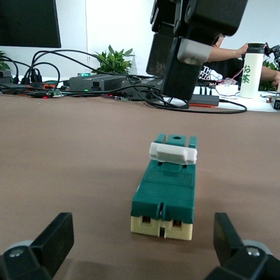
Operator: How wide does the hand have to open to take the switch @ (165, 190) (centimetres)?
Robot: 4 cm
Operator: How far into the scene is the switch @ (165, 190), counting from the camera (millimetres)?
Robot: 179 mm
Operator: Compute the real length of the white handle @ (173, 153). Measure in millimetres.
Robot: 39 mm
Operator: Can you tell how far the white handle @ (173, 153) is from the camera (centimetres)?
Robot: 19 cm
